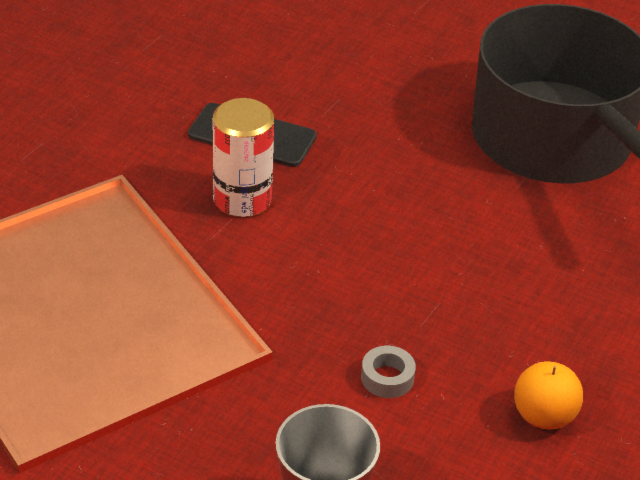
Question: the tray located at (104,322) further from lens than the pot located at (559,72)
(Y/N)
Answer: N

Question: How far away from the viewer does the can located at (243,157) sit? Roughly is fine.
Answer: 1.6 m

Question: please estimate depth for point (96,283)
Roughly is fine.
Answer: 1.6 m

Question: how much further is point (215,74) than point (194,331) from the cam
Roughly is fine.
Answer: 0.3 m

